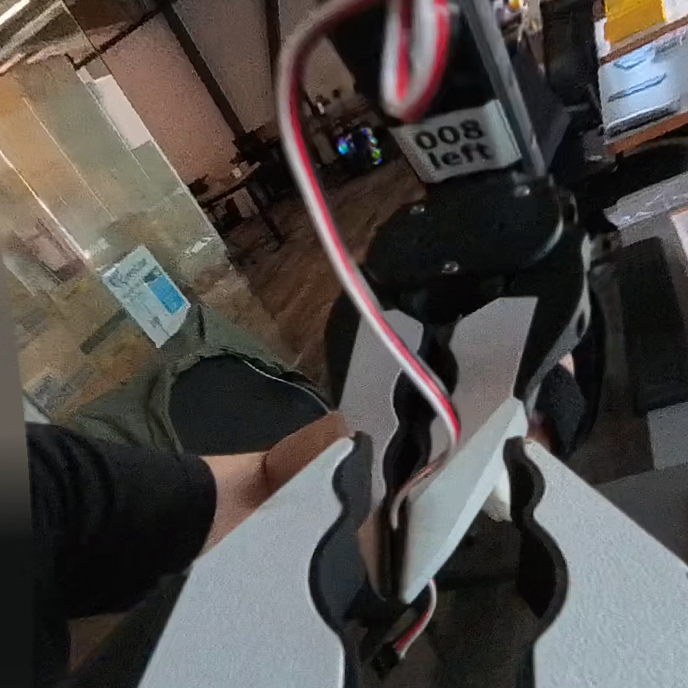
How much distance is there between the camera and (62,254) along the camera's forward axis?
120.28 inches

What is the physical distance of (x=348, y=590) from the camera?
0.337ft

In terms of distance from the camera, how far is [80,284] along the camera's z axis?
3065 mm

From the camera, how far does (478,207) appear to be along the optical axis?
0.784 feet

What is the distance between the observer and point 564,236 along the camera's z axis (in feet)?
0.699

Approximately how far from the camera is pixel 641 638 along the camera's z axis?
0.232 ft

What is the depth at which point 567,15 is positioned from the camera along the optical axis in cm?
387.4
